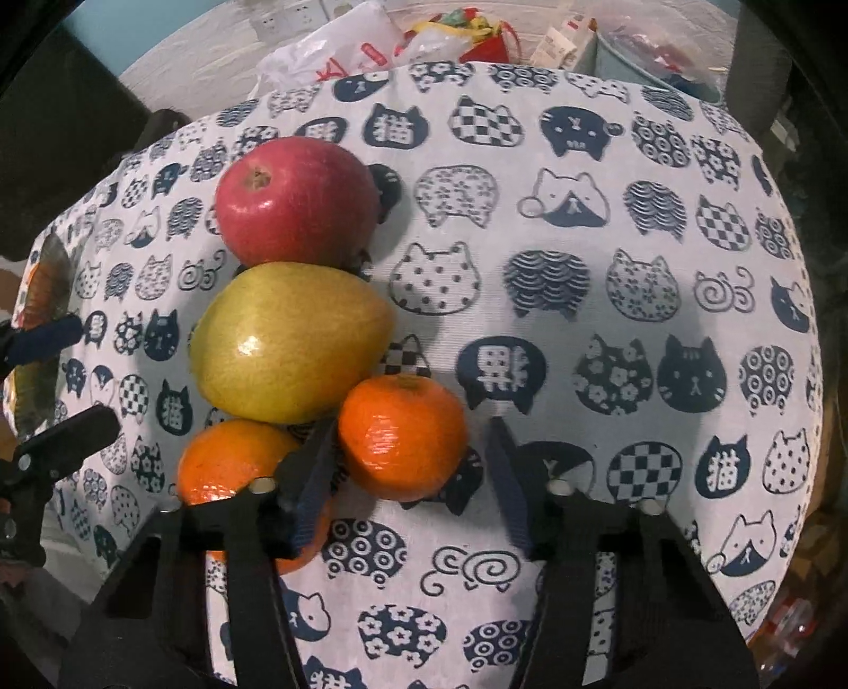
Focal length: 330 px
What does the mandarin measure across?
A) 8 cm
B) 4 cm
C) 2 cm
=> B
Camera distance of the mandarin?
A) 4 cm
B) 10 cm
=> B
